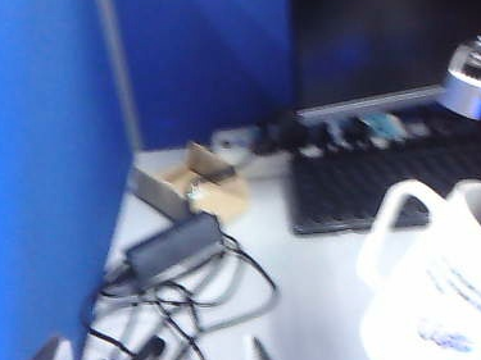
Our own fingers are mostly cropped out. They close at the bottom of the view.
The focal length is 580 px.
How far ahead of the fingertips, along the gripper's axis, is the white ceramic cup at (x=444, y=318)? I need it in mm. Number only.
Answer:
169
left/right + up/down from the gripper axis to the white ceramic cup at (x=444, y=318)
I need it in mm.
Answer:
139 right; 182 down
